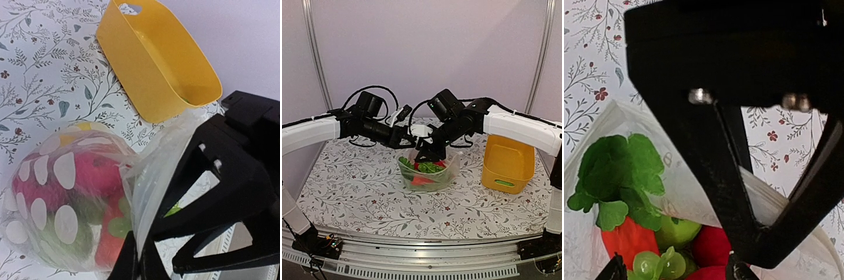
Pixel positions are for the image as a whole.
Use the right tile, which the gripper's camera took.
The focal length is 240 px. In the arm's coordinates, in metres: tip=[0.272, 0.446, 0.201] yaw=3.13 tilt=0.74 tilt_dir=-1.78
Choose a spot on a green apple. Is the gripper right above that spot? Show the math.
Green apple: pixel (678, 231)
Spot straight below the gripper: (657, 242)
Error right in the picture ≈ 0.022 m
Error up in the picture ≈ 0.005 m
Picture right, in the arm's axes = (cos(yaw), sin(yaw)) = (cos(3.13), sin(3.13)) = (-1.000, 0.012)
Picture up, in the arm's axes = (-sin(yaw), cos(yaw)) = (-0.012, -1.000)
Move = error right × picture right + error up × picture up = 0.022 × (-1.000, 0.012) + 0.005 × (-0.012, -1.000) = (-0.022, -0.005) m
New position = tip + move = (0.272, 0.446) + (-0.022, -0.005) = (0.250, 0.441) m
Distance to move = √((-0.022)² + (-0.005)²) = 0.023 m
Lined up (within 0.02 m)? 0.023 ≥ 0.02, so no
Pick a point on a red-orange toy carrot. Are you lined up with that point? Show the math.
Red-orange toy carrot: pixel (627, 240)
Spot straight below the gripper: (657, 242)
Error right in the picture ≈ -0.021 m
Error up in the picture ≈ 0.003 m
Picture right, in the arm's axes = (cos(yaw), sin(yaw)) = (cos(3.13), sin(3.13)) = (-1.000, 0.012)
Picture up, in the arm's axes = (-sin(yaw), cos(yaw)) = (-0.012, -1.000)
Move = error right × picture right + error up × picture up = -0.021 × (-1.000, 0.012) + 0.003 × (-0.012, -1.000) = (0.021, -0.003) m
New position = tip + move = (0.272, 0.446) + (0.021, -0.003) = (0.293, 0.443) m
Distance to move = √(0.021² + (-0.003)²) = 0.021 m
Lined up (within 0.02 m)? 0.021 ≥ 0.02, so no
